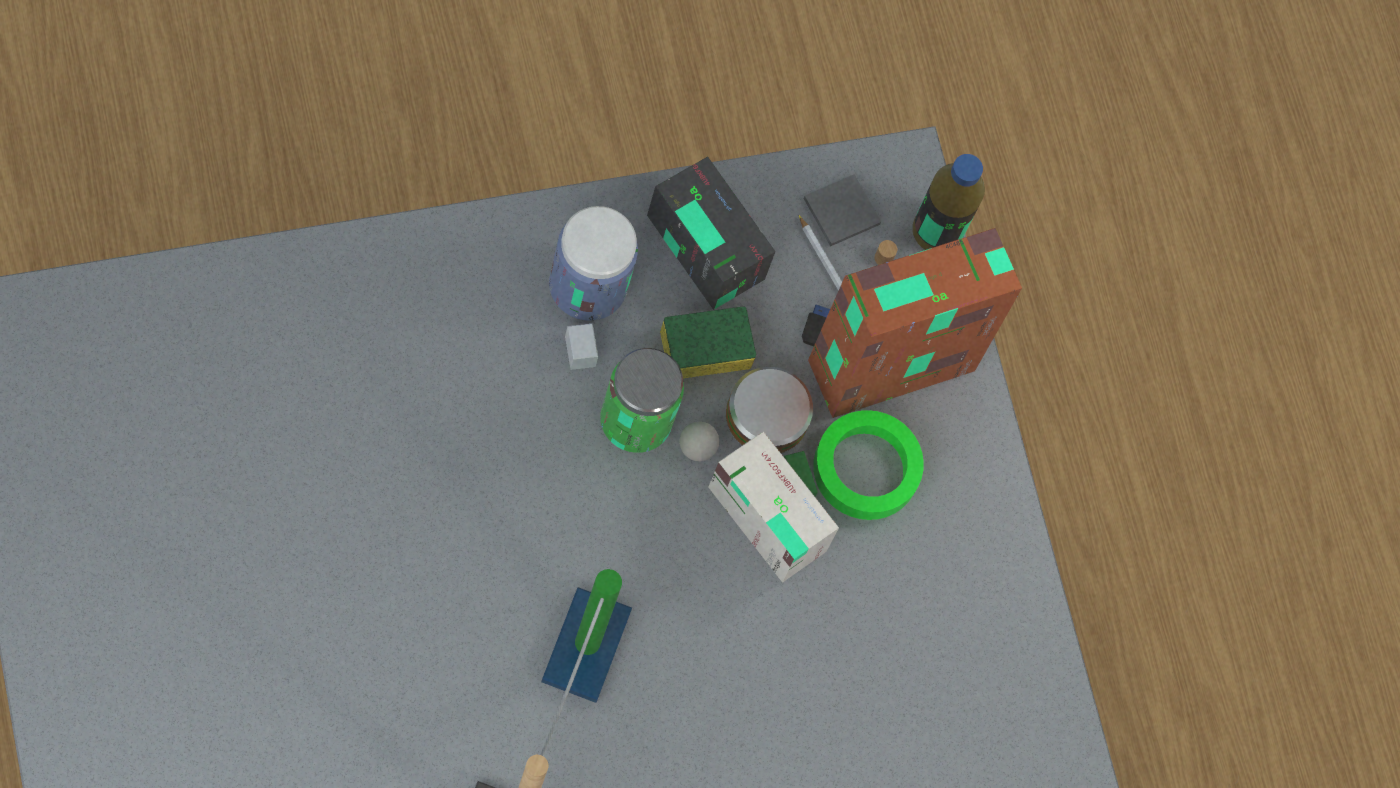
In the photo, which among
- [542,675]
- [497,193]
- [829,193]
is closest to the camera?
[542,675]

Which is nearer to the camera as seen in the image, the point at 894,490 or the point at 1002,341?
the point at 894,490

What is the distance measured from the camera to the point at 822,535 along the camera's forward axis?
333.4cm

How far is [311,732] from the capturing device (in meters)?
3.277

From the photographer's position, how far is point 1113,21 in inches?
176.44

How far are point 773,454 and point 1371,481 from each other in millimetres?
1217

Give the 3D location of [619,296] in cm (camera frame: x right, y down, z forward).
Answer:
(-8.1, -9.8, 342.9)

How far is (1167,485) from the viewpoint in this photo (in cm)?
425.7

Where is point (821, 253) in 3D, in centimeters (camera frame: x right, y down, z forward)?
(12.5, -14.5, 351.8)

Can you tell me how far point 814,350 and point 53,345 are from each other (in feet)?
2.496

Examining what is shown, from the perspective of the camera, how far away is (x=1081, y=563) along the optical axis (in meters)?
4.204

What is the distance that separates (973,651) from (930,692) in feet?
0.206

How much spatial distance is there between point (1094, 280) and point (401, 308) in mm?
1209

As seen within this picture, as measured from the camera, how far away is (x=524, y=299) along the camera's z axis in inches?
136.43

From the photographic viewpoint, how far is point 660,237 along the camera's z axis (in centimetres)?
350.9

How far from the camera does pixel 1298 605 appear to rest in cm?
422.2
